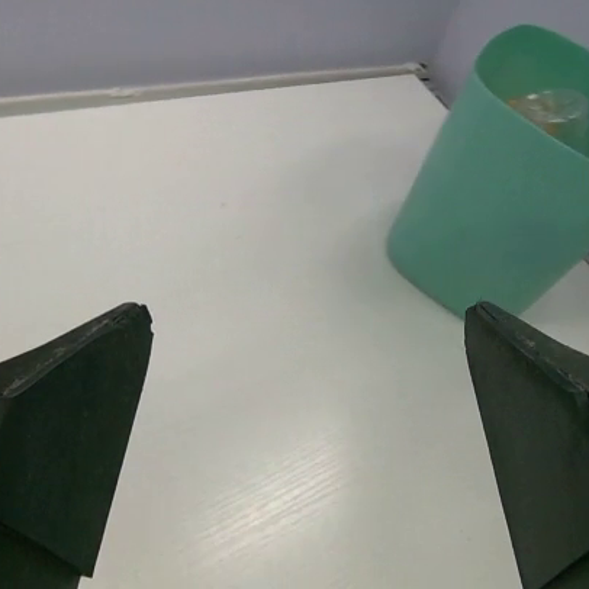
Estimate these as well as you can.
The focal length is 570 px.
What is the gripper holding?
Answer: Nothing, it's empty
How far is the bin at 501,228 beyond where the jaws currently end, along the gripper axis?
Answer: 27.8 centimetres.
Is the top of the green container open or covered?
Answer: The top of the green container is open.
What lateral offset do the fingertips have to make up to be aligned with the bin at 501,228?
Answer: Right 17.2 centimetres.
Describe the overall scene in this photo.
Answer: Two dark gripper fingers reach in from the left and right edges over a plain white surface. A green container stands at the upper right with something clear inside it. A pale bluish-grey wall runs along the back.
